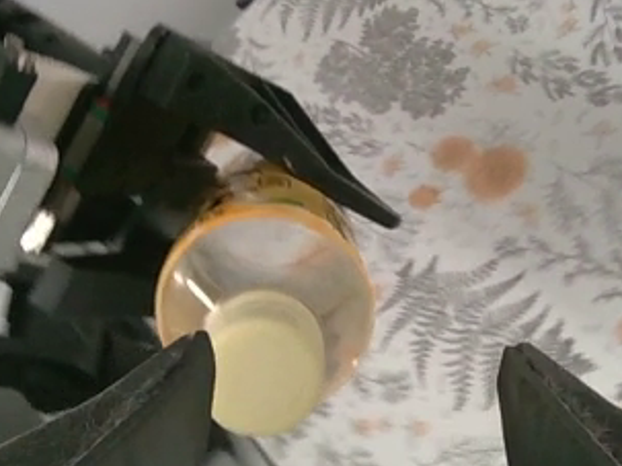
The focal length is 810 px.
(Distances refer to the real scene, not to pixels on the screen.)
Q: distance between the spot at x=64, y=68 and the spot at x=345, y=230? approximately 103 mm
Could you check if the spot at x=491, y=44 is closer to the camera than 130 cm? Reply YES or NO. YES
